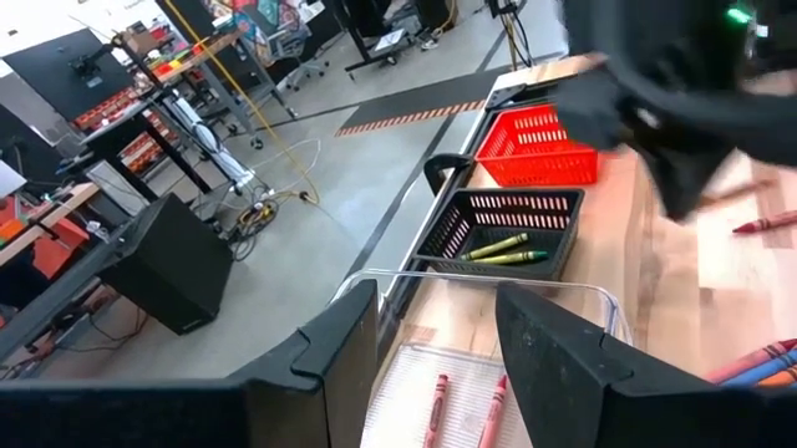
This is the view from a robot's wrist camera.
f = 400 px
Can you tell me the distance from the gripper's fingers to the green crayon located at (518, 238), in cm? A rough figure will do. -> 36
Work out how far the blue crayon located at (756, 372) is from the camera's viewpoint. (in cm) A rough figure will do. -> 27
Which way is the blue crayon located at (756, 372), left or right of the gripper jaws? -> right
Left of the end effector or right of it, where's the red crayon located at (493, 417)? -> right
How deep is the red crayon located at (493, 417) relative to the fingertips, in the gripper's pointing direction, in cm? A rough figure will do. -> 16
